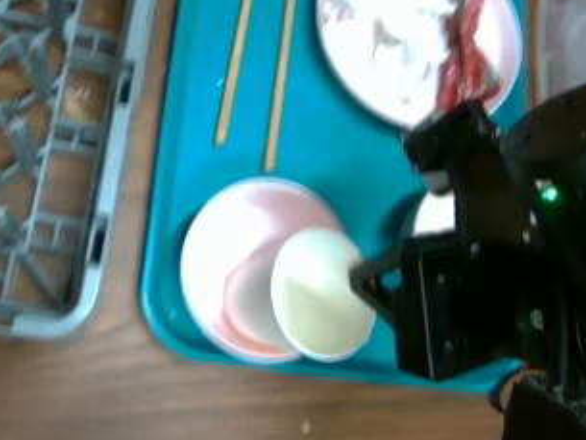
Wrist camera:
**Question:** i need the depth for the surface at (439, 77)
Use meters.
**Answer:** 0.541 m

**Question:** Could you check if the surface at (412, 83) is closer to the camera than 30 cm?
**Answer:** no

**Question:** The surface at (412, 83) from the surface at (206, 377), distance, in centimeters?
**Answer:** 28.9 cm

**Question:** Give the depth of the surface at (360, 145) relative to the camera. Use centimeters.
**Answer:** 51.3 cm

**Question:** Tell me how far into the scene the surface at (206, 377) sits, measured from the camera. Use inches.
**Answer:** 17.5 in

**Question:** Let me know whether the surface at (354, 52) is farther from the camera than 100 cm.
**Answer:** no

